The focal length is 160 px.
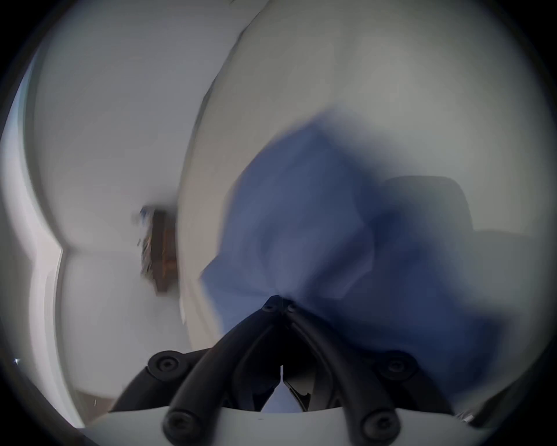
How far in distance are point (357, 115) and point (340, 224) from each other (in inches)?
3.02

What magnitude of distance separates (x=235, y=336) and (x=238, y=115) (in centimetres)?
33.0

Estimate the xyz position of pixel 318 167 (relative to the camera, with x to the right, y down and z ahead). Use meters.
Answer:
(0.029, -0.041, 0.113)

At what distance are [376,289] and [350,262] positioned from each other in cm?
2.2

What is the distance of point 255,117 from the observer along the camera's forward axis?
0.688ft

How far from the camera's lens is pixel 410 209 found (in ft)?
0.214

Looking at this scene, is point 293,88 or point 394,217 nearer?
point 394,217

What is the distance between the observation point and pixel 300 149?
127mm

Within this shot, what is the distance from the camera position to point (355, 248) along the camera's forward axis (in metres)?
0.086

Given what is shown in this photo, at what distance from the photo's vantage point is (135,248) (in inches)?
52.16

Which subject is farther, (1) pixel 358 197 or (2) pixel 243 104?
(2) pixel 243 104

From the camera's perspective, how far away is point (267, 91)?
0.626 ft

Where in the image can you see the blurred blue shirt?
(286,212)

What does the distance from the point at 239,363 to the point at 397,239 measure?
0.302 ft

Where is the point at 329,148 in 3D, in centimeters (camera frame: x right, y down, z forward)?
(3.6, -5.4, 10.8)

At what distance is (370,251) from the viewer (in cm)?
7.9

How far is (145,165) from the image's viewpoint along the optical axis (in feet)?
3.046

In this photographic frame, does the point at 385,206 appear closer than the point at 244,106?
Yes
